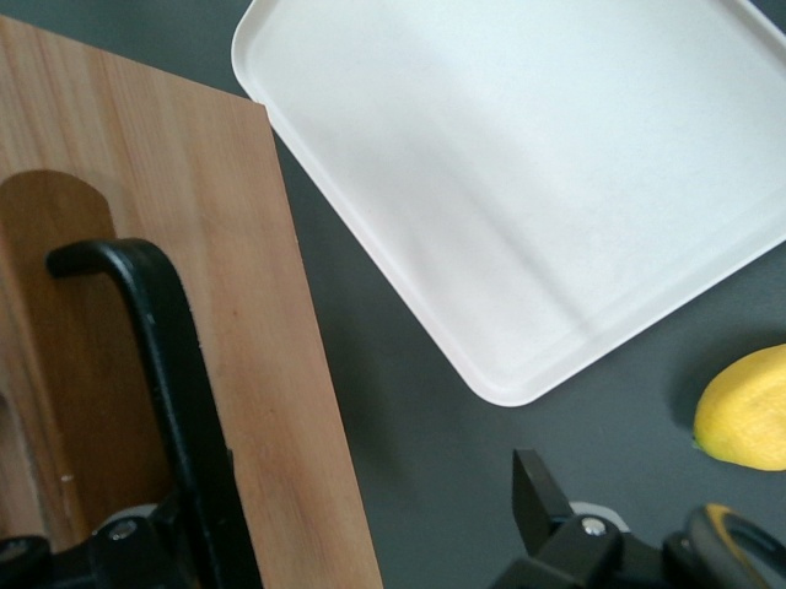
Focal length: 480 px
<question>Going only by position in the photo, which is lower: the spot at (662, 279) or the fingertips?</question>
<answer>The fingertips</answer>
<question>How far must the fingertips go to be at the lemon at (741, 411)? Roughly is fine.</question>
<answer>About 22 cm</answer>
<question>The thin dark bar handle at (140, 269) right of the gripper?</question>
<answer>No</answer>
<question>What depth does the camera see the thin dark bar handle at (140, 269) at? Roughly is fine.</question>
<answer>About 11 cm</answer>
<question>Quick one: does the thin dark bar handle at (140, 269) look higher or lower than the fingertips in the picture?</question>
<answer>Higher</answer>
